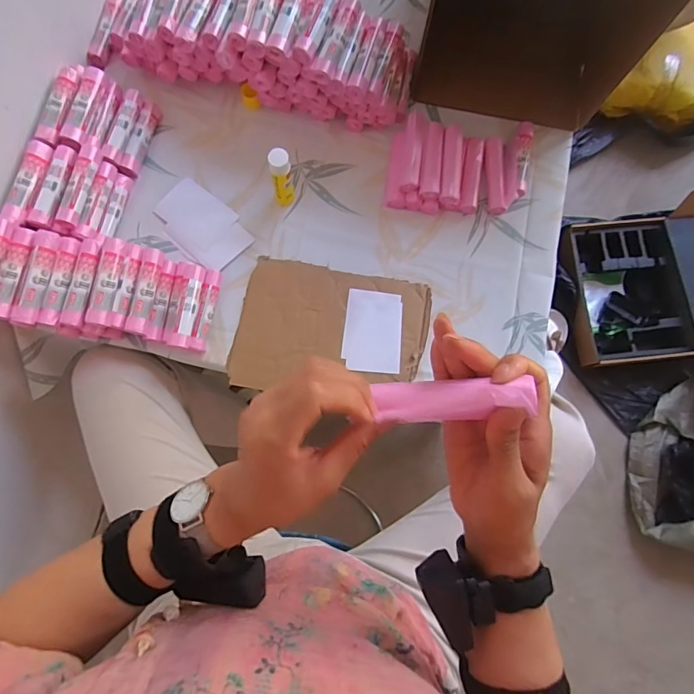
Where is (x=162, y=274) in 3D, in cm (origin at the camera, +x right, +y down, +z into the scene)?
(-26.5, -10.4, 62.6)

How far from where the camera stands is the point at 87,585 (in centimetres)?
31.2

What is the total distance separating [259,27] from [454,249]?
1.359ft

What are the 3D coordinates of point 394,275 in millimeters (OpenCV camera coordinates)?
(74, -111, 678)

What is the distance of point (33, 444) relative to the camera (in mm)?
732

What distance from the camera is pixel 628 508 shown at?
3.513ft

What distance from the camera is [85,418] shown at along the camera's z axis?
595 millimetres

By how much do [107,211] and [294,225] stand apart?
0.273 meters

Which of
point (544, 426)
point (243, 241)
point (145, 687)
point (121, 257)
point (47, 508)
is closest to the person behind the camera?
point (145, 687)

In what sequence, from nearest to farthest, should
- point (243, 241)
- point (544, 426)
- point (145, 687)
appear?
point (145, 687)
point (544, 426)
point (243, 241)

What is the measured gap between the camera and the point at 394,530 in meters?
0.619

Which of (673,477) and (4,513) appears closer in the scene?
(4,513)

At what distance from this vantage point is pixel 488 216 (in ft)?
2.298

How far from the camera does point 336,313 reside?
655 mm

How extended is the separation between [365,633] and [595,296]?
1.092 metres

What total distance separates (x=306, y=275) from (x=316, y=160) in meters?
0.197

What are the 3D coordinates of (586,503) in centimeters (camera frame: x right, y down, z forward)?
(61.3, 39.9, 111.4)

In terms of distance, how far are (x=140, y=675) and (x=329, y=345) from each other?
1.483 feet

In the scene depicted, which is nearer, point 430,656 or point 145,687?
point 145,687

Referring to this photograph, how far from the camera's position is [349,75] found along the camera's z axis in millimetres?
609

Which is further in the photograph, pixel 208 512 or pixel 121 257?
pixel 121 257

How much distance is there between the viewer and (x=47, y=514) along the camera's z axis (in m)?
0.774

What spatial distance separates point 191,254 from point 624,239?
1.110 metres
